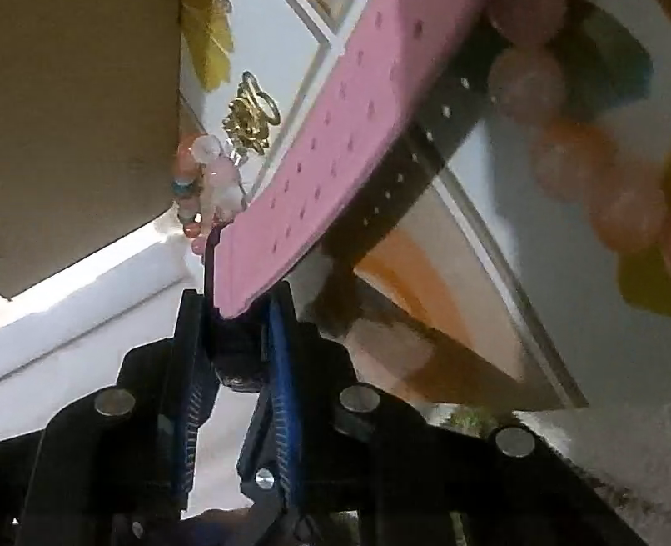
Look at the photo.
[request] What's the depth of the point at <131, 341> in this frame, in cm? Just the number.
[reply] 132.9
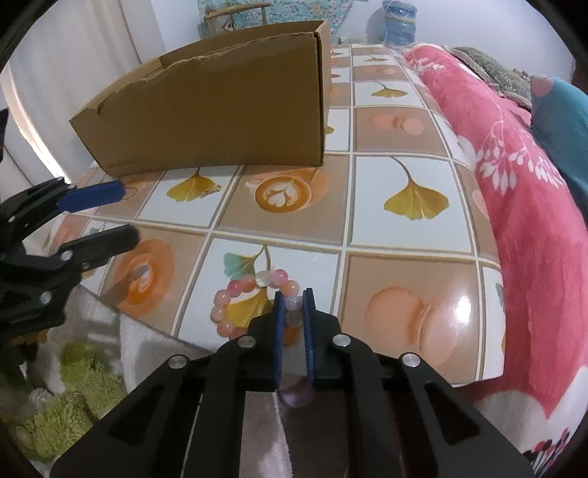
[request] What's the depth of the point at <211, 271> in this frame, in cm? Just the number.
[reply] 14.6
